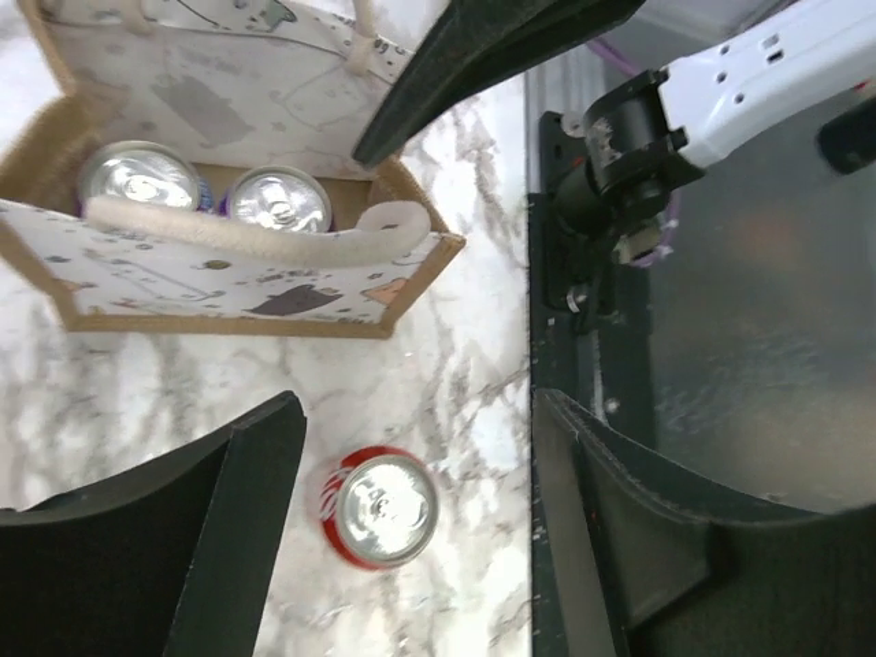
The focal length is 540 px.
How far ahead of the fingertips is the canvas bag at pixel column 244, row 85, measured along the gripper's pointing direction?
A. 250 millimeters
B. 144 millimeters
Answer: A
